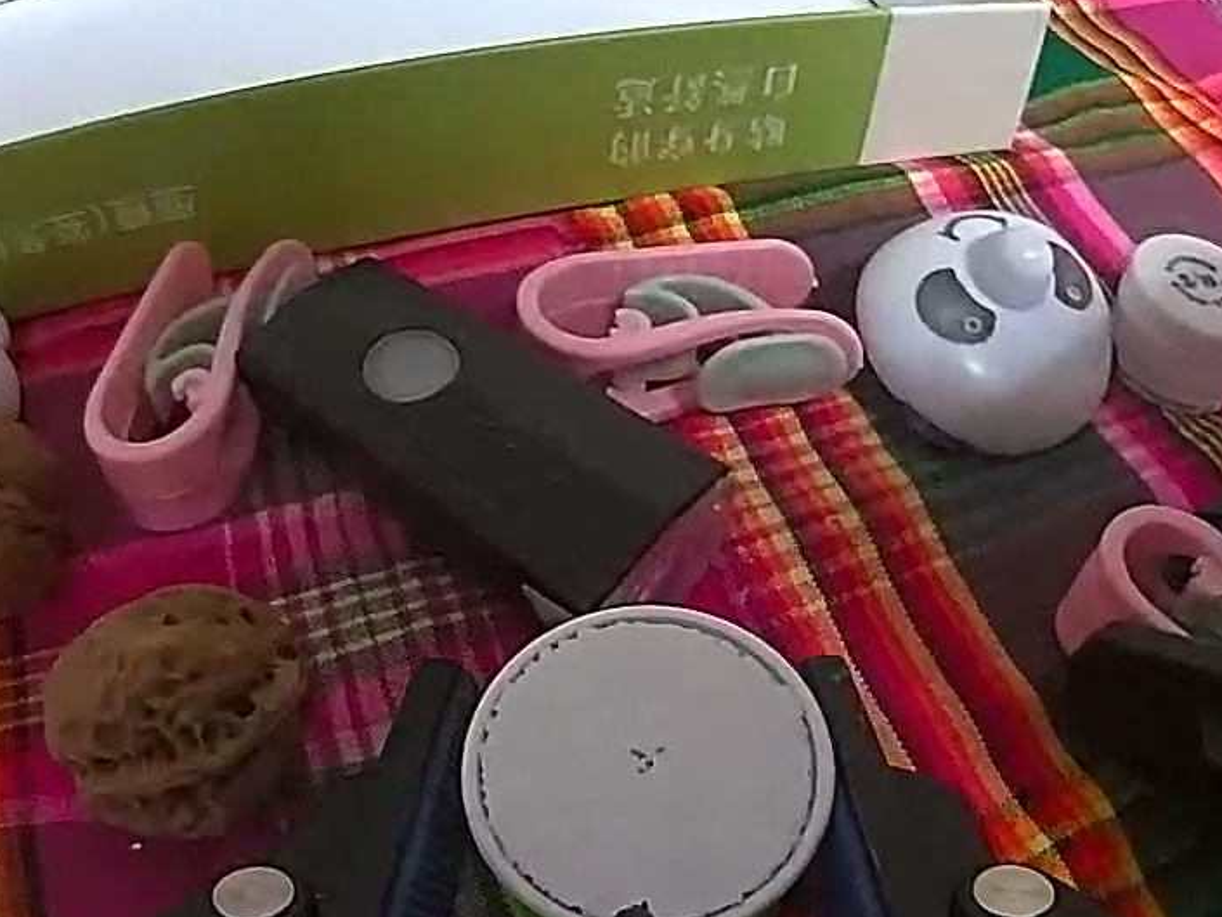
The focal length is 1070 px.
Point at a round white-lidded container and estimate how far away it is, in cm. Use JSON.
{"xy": [645, 773], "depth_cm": 9.2}
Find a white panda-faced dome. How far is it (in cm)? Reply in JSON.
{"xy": [983, 323], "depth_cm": 15.0}
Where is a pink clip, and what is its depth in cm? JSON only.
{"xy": [167, 392], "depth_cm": 14.7}
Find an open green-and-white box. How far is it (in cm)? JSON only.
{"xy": [351, 144], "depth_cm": 16.4}
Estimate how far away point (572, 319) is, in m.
0.156
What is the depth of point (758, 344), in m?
0.148
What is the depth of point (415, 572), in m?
0.139
